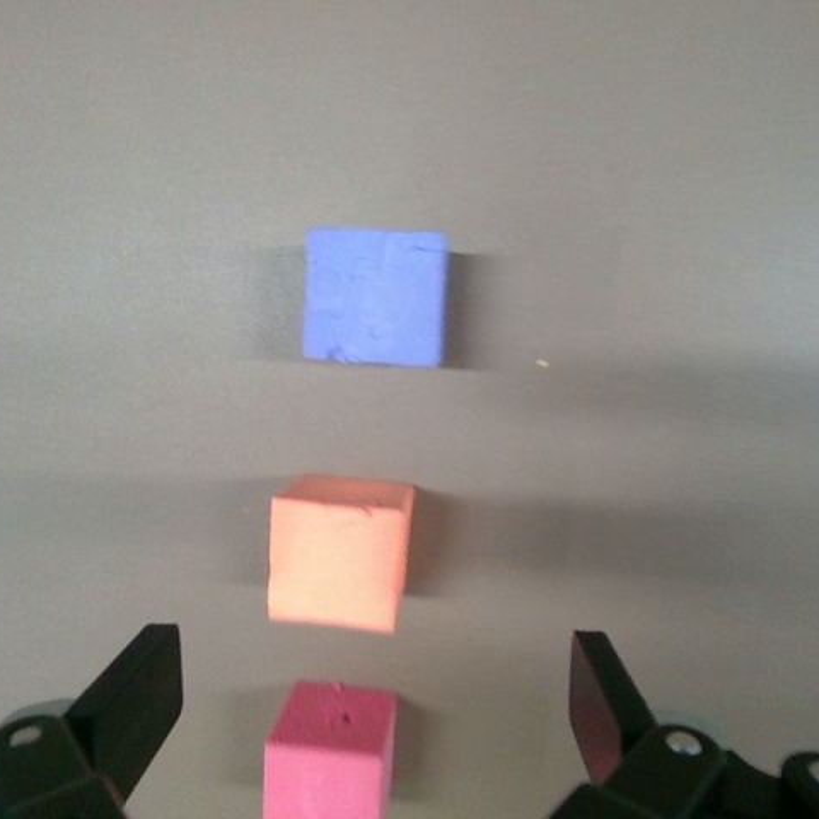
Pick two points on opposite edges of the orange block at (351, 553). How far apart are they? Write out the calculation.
Actual size ≈ 6.7 cm
Opposite edges: (269, 545), (408, 560)
Size in pixels = sqrt((408 - 269)^2 + (560 - 545)^2) = 140 px
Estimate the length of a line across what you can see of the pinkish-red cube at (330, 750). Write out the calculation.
Actual size ≈ 6.5 cm
Opposite edges: (265, 750), (393, 750)
Size in pixels = 393 - 265 = 128 px
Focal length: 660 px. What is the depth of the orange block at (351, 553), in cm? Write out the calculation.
Distance from the camera = focal length * actual size / size in pixels = 660 * 6.7 / 140 = 31.6 cm
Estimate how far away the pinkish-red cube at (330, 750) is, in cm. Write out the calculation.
Distance from the camera = focal length * actual size / size in pixels = 660 * 6.5 / 128 = 33.5 cm
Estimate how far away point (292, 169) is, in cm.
34.6
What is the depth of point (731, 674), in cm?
36.5
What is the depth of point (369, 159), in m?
0.342
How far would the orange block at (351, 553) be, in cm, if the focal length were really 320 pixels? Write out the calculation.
Distance from the camera = focal length * actual size / size in pixels = 320 * 6.7 / 140 = 15.3 cm
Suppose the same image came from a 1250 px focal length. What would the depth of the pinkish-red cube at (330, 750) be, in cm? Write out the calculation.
Distance from the camera = focal length * actual size / size in pixels = 1250 * 6.5 / 128 = 63.5 cm
